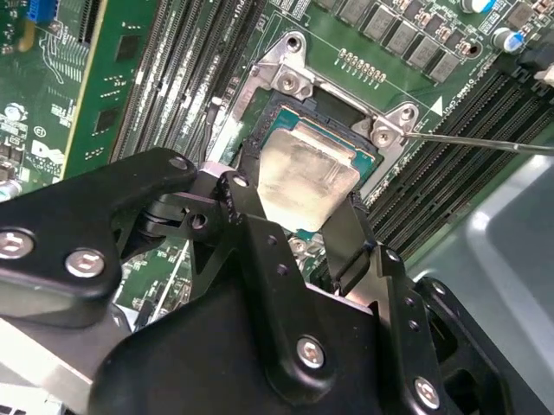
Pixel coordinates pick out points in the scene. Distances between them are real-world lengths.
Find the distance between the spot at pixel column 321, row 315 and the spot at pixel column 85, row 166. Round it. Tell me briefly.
My estimate is 11 centimeters.
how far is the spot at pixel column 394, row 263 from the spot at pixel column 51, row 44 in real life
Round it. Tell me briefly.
That's roughly 15 centimeters.
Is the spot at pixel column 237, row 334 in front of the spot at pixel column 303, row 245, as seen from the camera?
yes
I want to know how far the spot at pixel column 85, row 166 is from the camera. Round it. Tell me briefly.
I'd estimate 14 centimeters.
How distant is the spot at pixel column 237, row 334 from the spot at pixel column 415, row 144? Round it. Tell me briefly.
About 12 centimeters, straight-line.
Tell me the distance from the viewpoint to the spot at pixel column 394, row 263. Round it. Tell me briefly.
Around 12 centimeters.
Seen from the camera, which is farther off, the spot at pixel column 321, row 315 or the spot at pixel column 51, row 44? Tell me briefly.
The spot at pixel column 51, row 44, it's more distant.
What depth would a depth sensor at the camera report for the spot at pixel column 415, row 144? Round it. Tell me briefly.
It's roughly 15 centimeters from the lens.
